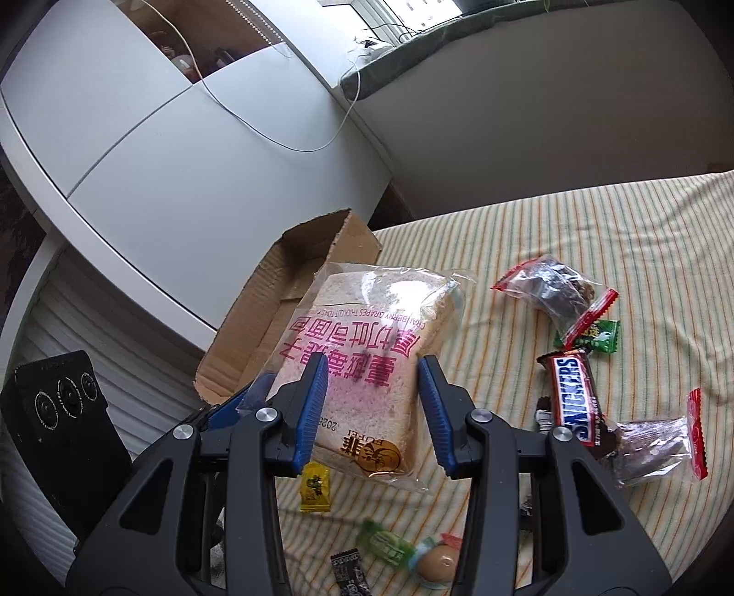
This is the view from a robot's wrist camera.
Q1. How much farther than the spot at pixel column 514, row 406 is the spot at pixel column 191, row 147 from the camera?
A1. ~0.216 m

Q2. Taking depth into account, what's the distance between the spot at pixel column 514, row 406 and the spot at pixel column 438, row 247?
A2. ~0.179 m

Q3. Tell me whether the spot at pixel column 345, row 320 is closer to the camera than the spot at pixel column 459, row 379.
A3. Yes

Q4. the spot at pixel column 438, row 247 further than 0.16 m from cam
A4. Yes

